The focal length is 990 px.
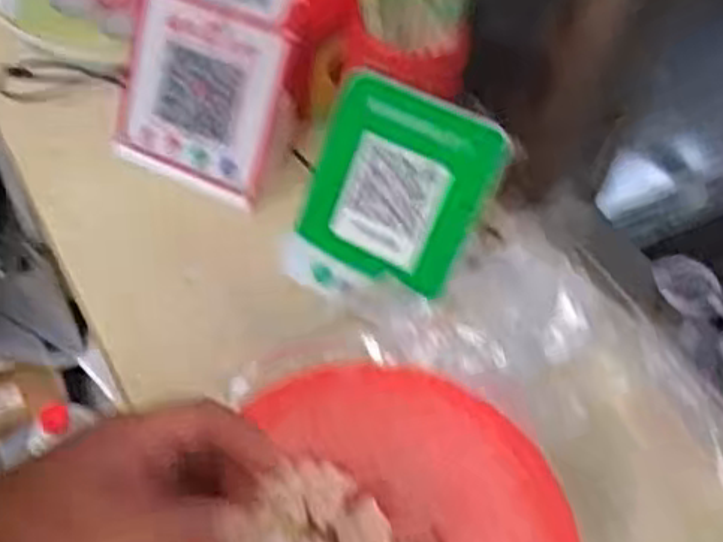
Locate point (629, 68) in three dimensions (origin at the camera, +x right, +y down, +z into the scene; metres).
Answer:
(0.179, -0.139, 0.699)

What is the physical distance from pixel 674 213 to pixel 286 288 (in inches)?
21.77

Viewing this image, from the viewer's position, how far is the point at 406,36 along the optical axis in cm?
69.0

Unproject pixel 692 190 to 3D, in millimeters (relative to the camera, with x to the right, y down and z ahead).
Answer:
(344, -88, 1108)

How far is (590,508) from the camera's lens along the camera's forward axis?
628 millimetres

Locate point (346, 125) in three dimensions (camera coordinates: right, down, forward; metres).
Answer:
(-0.011, -0.097, 0.657)

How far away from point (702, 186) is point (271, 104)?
58.2 cm

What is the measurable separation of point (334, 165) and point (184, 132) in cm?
13.9

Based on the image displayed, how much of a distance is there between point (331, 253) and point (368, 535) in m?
0.200

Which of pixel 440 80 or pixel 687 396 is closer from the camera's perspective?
pixel 687 396

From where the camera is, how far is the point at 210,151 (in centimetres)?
73.9

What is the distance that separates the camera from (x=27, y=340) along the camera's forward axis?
4.751ft

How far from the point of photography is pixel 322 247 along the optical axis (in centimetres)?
69.4

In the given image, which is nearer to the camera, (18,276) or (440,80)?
(440,80)

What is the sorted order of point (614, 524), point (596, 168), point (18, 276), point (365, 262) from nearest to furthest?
point (614, 524) < point (365, 262) < point (596, 168) < point (18, 276)

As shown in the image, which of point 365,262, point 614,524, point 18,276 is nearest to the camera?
point 614,524

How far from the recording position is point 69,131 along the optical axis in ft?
2.552

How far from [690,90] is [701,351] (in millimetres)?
1308

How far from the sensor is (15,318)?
143.5cm

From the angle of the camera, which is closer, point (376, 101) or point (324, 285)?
point (376, 101)

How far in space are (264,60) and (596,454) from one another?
336mm

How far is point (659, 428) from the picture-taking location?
63.8 centimetres

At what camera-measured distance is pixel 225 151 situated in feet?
2.412
